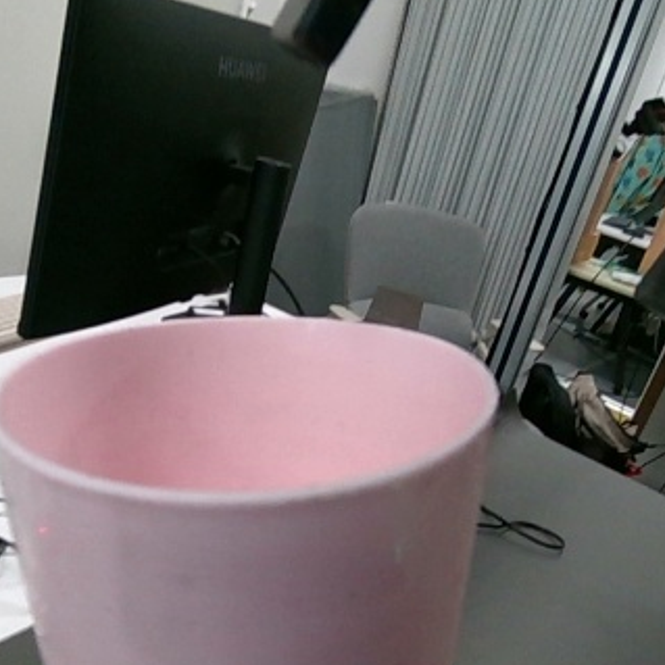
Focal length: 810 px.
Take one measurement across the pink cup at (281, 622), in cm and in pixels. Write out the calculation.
Actual span ≈ 5.2 cm
Edge pixels: (36, 622), (457, 622)
Span in the image = 457 − 36 = 421 px
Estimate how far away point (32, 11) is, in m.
2.248
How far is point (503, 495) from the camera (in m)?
1.032
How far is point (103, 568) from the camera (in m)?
0.083
